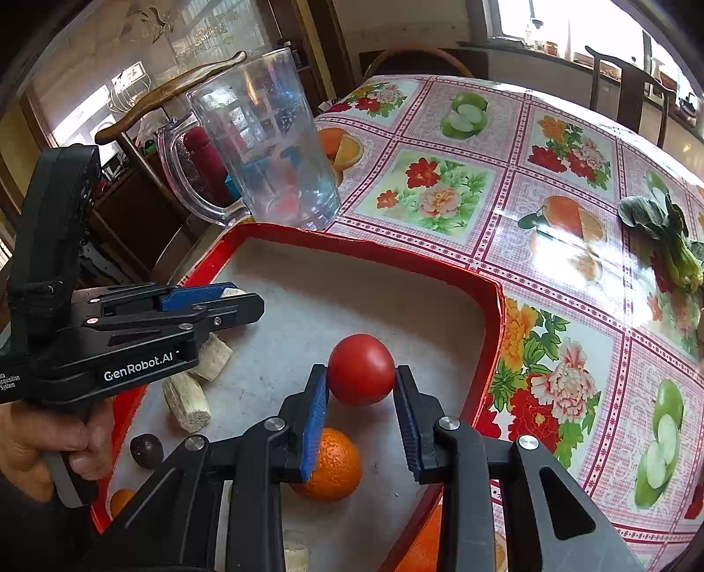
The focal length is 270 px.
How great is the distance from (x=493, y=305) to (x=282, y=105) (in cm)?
17.4

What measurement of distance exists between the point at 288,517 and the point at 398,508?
5.8 centimetres

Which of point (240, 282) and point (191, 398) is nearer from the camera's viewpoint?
point (191, 398)

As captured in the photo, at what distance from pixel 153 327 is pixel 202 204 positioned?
13.2 cm

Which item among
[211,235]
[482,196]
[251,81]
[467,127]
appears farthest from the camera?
[211,235]

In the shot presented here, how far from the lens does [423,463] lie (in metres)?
0.066

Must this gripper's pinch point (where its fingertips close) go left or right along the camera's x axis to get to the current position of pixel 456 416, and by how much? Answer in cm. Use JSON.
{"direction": "right", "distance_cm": 4.6}

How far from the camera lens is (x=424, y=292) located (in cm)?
15.2

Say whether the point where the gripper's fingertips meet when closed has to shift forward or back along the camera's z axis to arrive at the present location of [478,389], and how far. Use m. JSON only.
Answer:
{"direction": "back", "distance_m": 0.022}

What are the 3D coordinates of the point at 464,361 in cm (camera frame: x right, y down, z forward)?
(5.5, 3.1, 13.1)

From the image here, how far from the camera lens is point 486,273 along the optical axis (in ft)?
0.537

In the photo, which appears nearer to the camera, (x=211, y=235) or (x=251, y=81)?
(x=251, y=81)

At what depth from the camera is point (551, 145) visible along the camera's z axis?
18.9 cm

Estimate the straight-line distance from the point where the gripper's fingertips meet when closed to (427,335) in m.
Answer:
0.044

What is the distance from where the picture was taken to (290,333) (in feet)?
0.546

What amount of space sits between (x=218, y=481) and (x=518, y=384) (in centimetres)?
14.2

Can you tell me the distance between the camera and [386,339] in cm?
15.0

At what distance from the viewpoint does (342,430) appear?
12.9 cm

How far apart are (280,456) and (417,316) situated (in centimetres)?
10.7

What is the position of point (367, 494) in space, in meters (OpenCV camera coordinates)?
(0.004, 0.093, 0.107)

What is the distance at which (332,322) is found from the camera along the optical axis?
16.3cm

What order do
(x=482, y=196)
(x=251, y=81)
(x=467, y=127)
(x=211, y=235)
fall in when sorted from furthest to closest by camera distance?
1. (x=211, y=235)
2. (x=467, y=127)
3. (x=482, y=196)
4. (x=251, y=81)

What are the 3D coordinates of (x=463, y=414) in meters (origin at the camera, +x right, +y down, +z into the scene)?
(0.048, 0.052, 0.111)

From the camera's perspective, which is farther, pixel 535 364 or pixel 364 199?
pixel 364 199

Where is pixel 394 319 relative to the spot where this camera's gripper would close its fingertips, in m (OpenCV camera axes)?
(0.019, -0.027, 0.025)

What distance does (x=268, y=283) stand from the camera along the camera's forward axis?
192 mm

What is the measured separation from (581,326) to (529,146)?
7.42 inches
